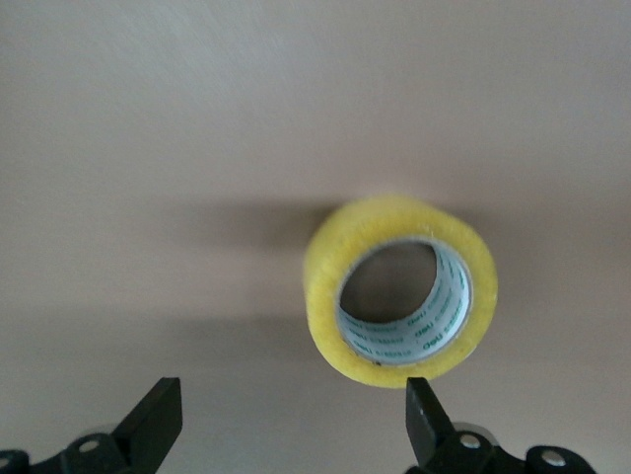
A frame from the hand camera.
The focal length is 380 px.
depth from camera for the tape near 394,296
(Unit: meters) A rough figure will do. 0.26 meters
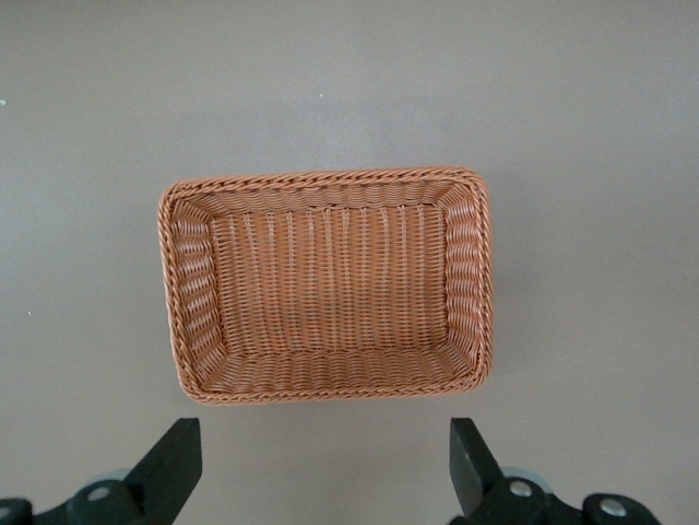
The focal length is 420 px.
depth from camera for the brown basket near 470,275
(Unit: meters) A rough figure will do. 0.46 meters
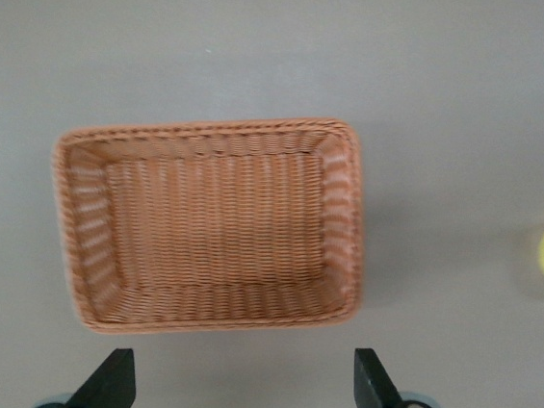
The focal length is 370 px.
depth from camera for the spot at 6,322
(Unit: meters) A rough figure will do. 0.50 meters
